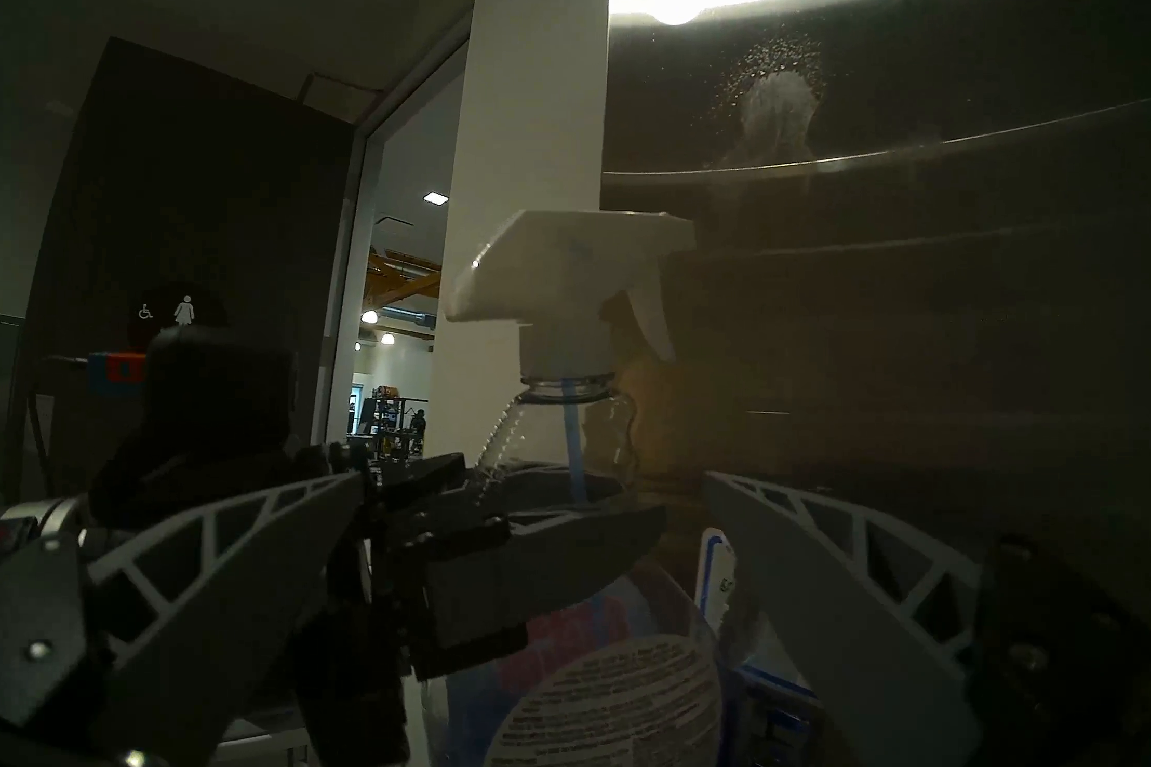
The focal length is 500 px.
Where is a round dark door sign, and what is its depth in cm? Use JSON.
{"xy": [180, 303], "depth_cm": 146.6}
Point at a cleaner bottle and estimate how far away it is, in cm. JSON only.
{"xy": [581, 747], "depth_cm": 13.7}
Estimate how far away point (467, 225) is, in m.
0.55
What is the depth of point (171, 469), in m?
0.13
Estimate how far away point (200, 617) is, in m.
0.06
